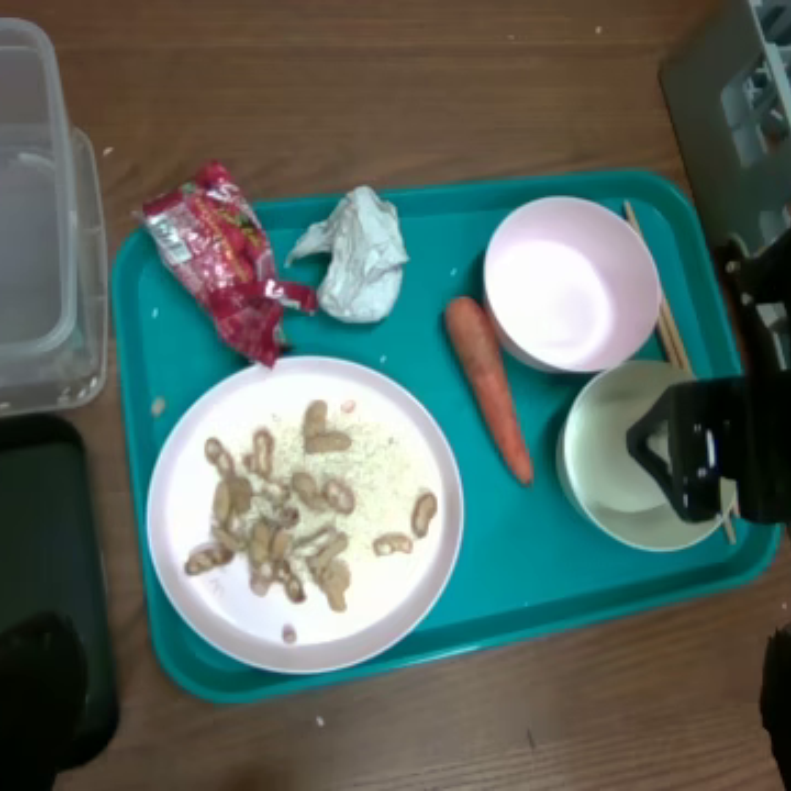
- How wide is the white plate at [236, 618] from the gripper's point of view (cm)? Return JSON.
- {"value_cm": 18.7}
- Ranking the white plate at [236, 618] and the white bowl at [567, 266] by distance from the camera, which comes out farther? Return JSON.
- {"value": "white bowl"}
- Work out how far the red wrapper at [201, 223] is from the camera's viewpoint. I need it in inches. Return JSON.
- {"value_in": 17.2}
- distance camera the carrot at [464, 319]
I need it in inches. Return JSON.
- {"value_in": 18.2}
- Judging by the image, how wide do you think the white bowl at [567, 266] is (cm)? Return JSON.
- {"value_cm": 11.7}
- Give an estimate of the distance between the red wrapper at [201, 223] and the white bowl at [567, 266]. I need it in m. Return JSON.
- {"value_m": 0.244}
